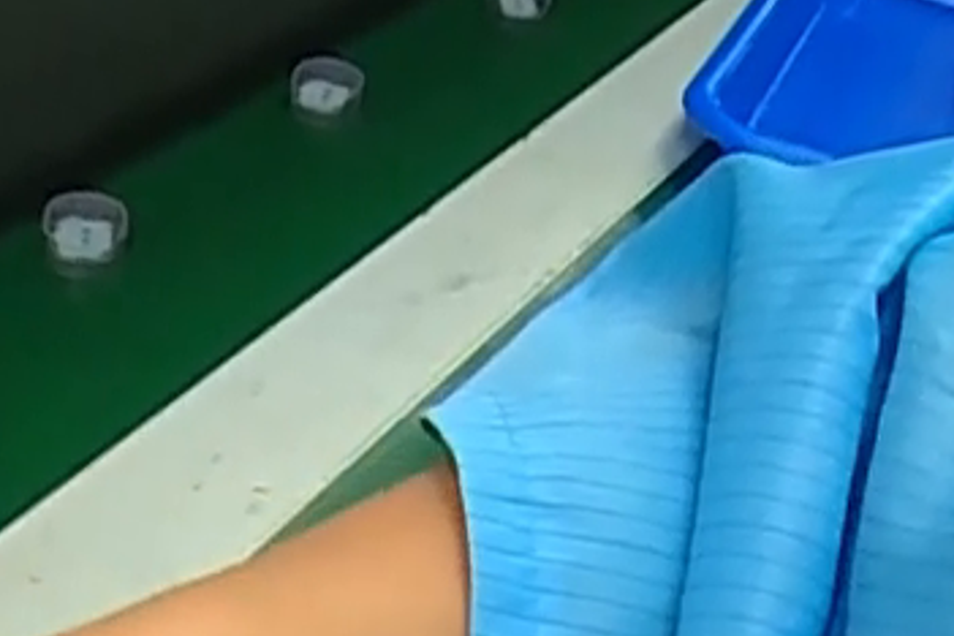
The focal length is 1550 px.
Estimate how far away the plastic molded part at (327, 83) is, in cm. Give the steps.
Edge pixels: (290, 85), (363, 85)
True span: about 2.7 cm
Span in the image = 363 - 290 = 73 px
Distance from the camera = focal length * true span / span in the image = 1550 * 2.7 / 73 = 57.3 cm
